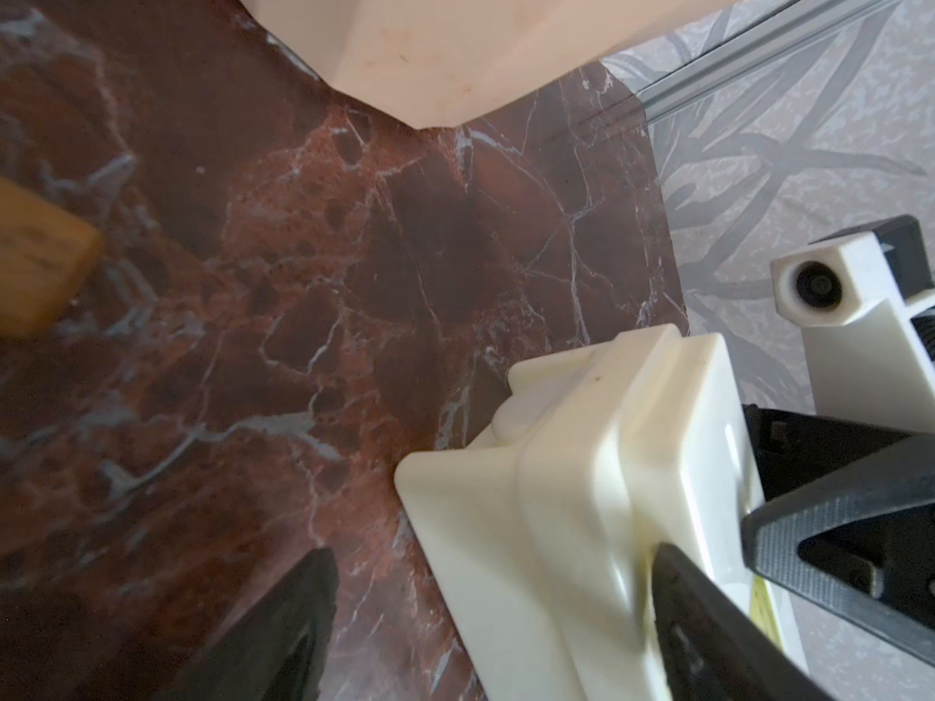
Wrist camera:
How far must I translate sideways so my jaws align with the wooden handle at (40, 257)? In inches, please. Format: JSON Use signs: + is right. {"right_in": -2.9}
